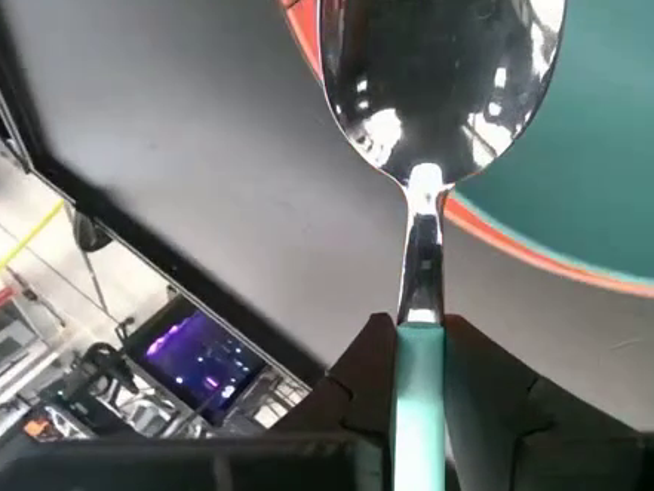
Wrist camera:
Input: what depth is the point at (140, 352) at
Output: Around 2.365 metres.
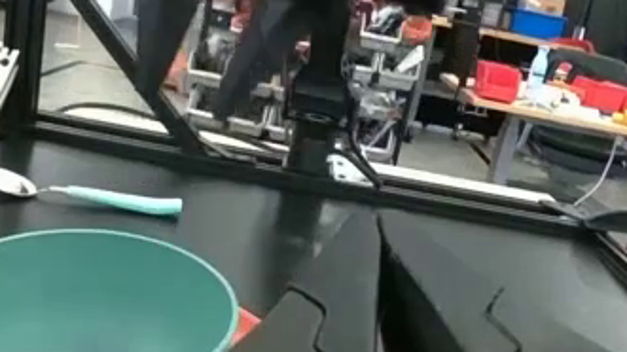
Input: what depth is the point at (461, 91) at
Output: Around 2.162 metres.
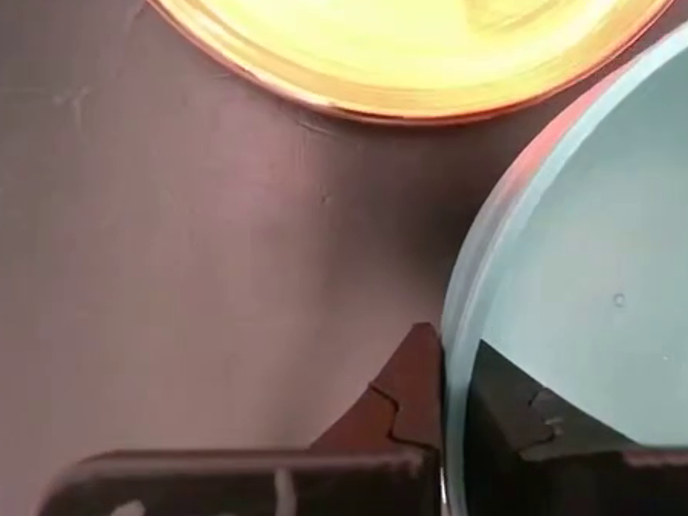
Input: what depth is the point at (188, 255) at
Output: Around 0.241 metres.
